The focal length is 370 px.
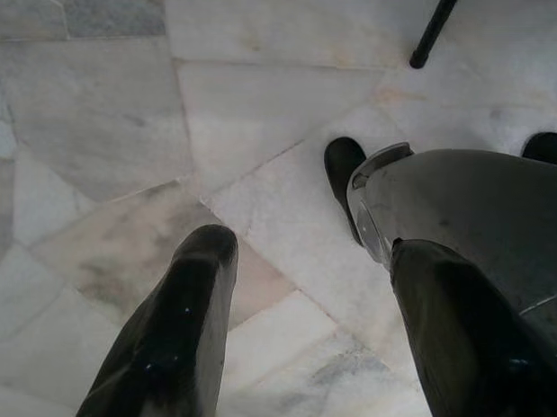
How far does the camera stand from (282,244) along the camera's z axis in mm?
667

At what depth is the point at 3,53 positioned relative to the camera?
2.098ft

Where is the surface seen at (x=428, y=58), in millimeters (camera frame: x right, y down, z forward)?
(242, -242, 585)

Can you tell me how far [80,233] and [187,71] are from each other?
1.200 feet

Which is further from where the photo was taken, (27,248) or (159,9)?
(27,248)

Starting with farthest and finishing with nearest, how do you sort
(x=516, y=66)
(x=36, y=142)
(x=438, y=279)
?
(x=36, y=142)
(x=516, y=66)
(x=438, y=279)

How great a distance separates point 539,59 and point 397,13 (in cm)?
23.8

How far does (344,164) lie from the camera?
1.933 ft

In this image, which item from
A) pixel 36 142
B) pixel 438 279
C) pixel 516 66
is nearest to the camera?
pixel 438 279

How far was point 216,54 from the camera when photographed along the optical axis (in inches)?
23.89

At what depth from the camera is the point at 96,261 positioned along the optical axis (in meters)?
0.709

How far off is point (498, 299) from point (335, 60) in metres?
0.591

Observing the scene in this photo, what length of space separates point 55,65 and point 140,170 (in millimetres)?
230

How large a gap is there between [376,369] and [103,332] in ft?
1.816

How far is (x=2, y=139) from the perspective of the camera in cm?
67.2

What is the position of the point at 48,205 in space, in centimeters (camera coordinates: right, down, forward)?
(-43.4, -0.6, 69.1)

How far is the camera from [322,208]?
0.647 meters

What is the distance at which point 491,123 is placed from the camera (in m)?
0.601

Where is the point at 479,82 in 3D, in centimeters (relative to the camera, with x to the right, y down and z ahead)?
(32.6, -20.6, 58.8)

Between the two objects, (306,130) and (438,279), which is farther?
(306,130)

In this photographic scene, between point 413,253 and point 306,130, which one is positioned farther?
point 306,130

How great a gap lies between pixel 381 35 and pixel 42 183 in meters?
0.654

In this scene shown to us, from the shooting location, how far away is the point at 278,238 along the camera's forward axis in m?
0.665
